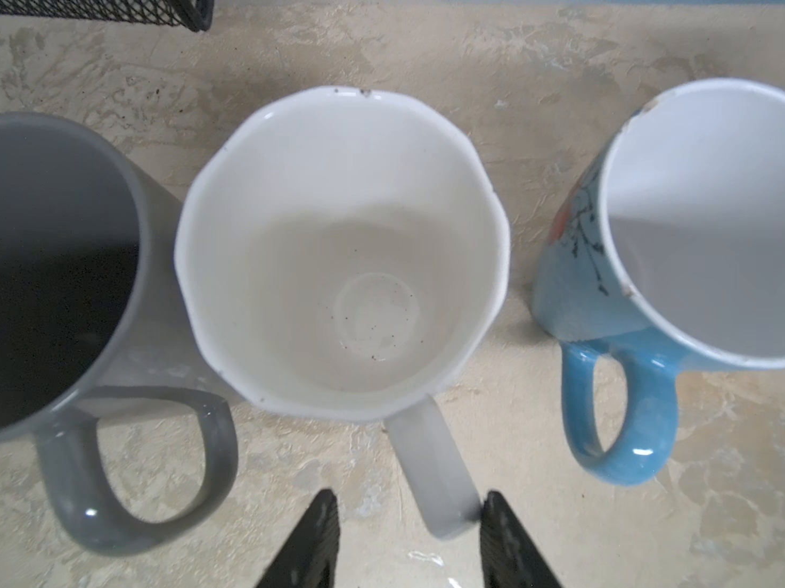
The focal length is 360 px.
For pointing at the pale-blue ceramic mug at pixel 721,231, the required shift in the wrist image is up.
In its own frame, the gripper should go toward the grey mug at pixel 15,269 by 14.0 cm to the left and 4.3 cm up.
Horizontally, the handle at pixel 93,515 is offset from the gripper to the left.
The approach-axis offset between the TCP and the pale-blue ceramic mug at pixel 721,231 is 6.4 cm.
Measured against the claw, the pale-blue ceramic mug at pixel 721,231 lies right.
The camera is separated from the handle at pixel 93,515 by 9.1 cm.
